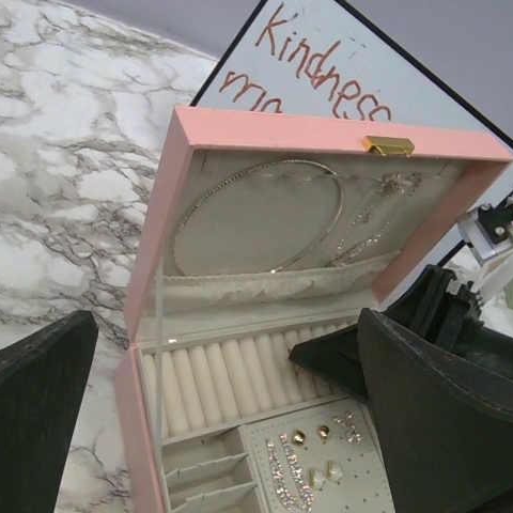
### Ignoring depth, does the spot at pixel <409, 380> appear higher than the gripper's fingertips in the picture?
no

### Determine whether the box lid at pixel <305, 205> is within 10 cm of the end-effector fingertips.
no

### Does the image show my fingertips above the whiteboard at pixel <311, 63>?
no

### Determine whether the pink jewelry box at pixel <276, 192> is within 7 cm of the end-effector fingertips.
no

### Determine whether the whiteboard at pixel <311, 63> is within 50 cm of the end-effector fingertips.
yes

